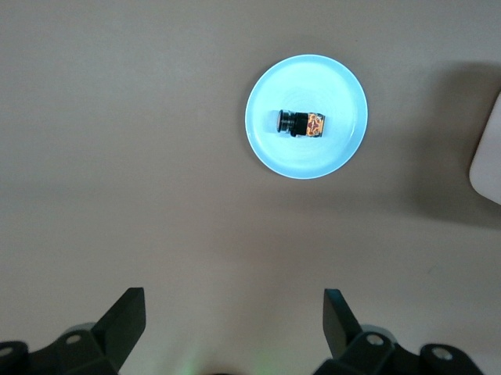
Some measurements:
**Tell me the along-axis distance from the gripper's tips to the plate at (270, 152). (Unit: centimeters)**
33.5cm

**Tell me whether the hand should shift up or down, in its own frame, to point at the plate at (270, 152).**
Up

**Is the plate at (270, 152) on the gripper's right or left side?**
Right

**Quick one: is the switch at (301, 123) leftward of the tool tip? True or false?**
False

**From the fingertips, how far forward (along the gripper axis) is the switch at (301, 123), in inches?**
11.8in

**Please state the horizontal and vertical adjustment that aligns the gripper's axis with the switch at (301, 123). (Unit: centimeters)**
Right 8.2cm; up 13.6cm

